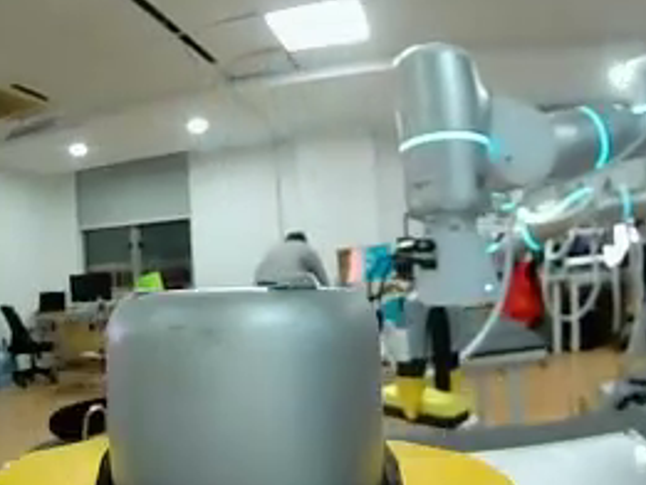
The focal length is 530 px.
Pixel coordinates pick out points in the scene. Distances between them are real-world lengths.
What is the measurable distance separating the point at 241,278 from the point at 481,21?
11.626 feet

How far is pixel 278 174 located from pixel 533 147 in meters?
5.000

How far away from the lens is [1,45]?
107.41 inches

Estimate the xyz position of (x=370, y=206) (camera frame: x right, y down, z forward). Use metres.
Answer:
(0.482, -0.362, 5.332)

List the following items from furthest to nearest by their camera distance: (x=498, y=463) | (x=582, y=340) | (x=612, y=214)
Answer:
(x=582, y=340)
(x=612, y=214)
(x=498, y=463)

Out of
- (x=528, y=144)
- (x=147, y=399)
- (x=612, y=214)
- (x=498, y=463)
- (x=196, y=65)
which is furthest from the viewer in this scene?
(x=196, y=65)

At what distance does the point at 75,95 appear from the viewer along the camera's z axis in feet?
12.286

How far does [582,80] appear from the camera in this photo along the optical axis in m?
4.370

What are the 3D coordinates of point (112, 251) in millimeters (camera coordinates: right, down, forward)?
(-2406, 113, 5686)

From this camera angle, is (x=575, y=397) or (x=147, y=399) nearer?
(x=147, y=399)

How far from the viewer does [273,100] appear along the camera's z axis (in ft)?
14.415

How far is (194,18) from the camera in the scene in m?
2.943

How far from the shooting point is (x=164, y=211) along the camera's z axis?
18.463ft

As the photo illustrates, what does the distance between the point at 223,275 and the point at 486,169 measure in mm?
5193

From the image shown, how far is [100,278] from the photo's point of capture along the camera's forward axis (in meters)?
5.659

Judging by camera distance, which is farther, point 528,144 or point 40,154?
point 40,154

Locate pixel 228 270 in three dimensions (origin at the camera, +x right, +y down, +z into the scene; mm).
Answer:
(-1003, 309, 5554)

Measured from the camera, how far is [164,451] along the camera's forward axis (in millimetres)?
75

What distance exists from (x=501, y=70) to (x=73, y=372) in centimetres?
526.6

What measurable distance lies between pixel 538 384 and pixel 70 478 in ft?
12.843

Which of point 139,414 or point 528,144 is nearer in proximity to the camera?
point 139,414

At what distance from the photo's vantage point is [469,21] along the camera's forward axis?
331.6 cm

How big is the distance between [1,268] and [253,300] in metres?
5.876
